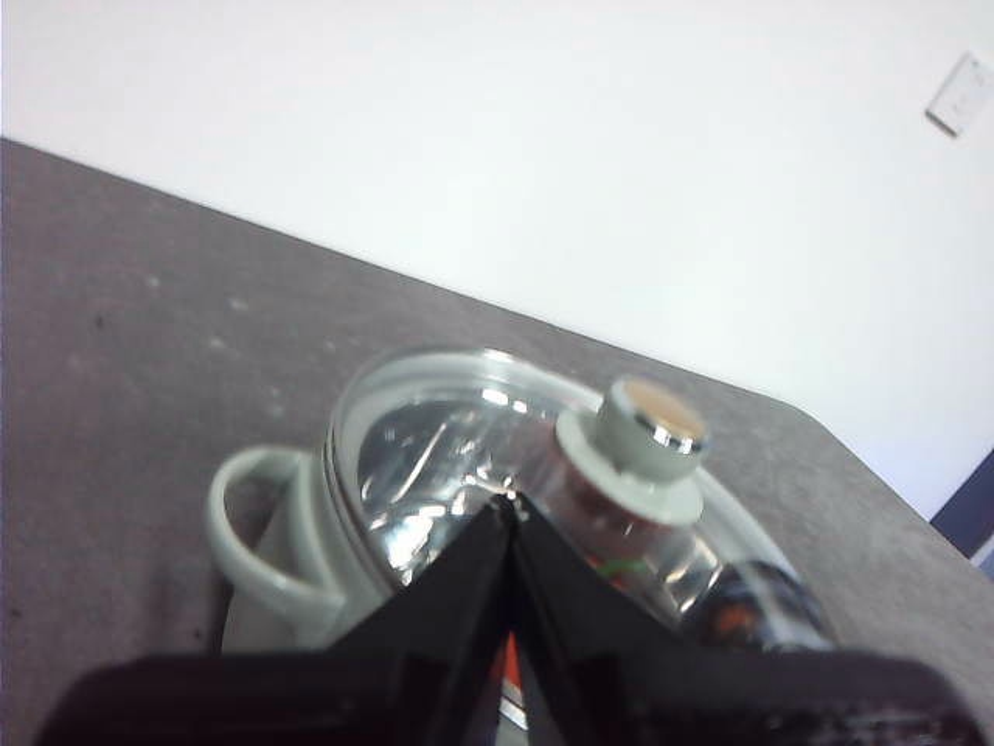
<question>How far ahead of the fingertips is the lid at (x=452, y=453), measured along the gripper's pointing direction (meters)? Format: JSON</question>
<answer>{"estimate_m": 0.215}</answer>
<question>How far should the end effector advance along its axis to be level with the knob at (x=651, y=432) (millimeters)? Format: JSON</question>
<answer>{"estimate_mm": 127}</answer>
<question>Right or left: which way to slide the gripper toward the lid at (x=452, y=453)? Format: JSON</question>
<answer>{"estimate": "left"}</answer>
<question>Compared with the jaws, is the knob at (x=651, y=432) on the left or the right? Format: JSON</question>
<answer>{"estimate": "right"}</answer>
